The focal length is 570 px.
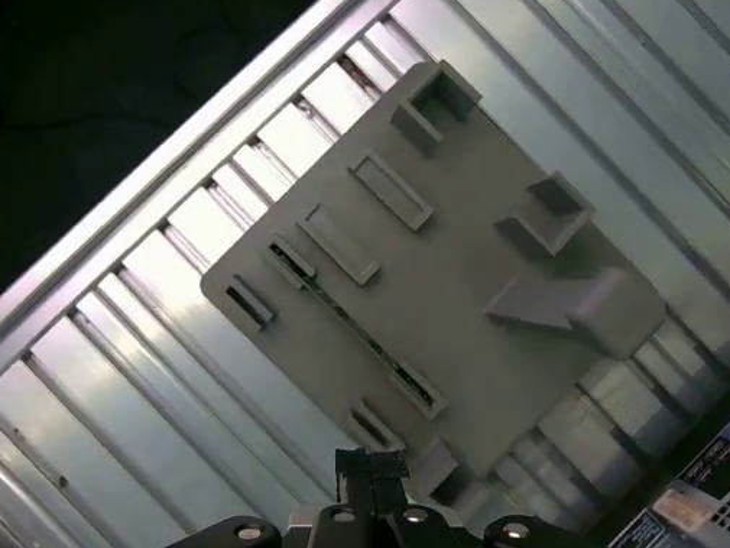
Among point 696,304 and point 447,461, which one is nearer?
point 447,461

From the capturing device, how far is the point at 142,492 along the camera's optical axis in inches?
14.14

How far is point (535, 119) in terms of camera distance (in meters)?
0.381

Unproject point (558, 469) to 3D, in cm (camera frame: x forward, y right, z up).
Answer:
(38.2, 12.6, -12.7)

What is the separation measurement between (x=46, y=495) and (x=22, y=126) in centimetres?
103.1

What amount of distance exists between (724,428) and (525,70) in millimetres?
262

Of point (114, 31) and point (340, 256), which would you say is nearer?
point (340, 256)

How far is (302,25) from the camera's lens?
0.368 m

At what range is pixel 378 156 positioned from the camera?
35.4 cm

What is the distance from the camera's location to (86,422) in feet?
1.173

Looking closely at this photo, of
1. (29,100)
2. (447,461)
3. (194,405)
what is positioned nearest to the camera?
(447,461)

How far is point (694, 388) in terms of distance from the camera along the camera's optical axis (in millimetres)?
390

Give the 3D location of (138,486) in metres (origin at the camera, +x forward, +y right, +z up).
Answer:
(0.359, -0.145, -0.135)

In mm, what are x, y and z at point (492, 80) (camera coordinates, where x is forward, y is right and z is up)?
(379, 84, 129)

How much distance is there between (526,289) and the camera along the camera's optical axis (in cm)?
34.7

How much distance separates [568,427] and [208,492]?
9.32 inches

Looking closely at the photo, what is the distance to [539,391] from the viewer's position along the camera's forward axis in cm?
37.6

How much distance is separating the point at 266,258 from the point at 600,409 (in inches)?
9.43

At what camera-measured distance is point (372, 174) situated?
0.356 m

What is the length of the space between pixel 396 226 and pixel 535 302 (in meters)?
0.101

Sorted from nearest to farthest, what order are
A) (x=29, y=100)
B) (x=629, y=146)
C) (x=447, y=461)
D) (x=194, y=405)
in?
1. (x=447, y=461)
2. (x=194, y=405)
3. (x=629, y=146)
4. (x=29, y=100)

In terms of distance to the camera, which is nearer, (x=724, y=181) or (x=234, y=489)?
(x=234, y=489)

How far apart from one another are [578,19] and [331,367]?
28.4cm
